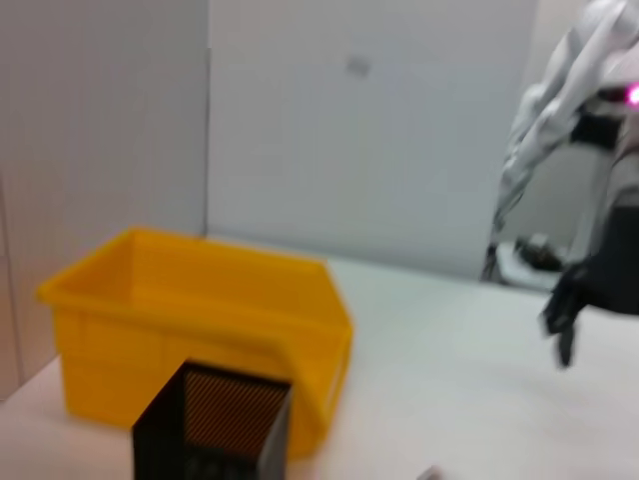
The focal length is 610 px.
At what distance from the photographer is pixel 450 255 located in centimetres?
86.2

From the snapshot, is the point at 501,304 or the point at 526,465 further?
the point at 501,304

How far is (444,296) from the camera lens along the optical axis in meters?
0.851

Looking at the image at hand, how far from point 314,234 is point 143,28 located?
376 millimetres

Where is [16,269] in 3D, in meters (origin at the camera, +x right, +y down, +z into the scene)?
(-0.242, 0.022, 0.501)

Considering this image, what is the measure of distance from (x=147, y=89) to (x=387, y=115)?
0.313 metres

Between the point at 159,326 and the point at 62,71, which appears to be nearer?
the point at 159,326

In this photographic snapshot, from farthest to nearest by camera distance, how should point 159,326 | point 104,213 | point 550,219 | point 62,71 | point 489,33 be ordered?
point 550,219 → point 489,33 → point 104,213 → point 62,71 → point 159,326

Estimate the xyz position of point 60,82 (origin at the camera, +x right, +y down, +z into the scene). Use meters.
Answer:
(-0.213, -0.135, 0.518)

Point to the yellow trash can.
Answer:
[200, 311]

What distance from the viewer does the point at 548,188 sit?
2.343m

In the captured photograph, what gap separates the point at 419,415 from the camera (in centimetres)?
57.7

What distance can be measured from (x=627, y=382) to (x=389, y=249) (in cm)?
34.5

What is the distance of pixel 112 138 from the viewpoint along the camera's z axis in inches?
24.18

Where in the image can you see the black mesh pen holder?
(216,425)

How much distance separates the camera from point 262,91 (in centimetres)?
84.4

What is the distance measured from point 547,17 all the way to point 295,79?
1664 millimetres

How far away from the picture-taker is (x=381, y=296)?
831 millimetres

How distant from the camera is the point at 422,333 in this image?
73.8 centimetres
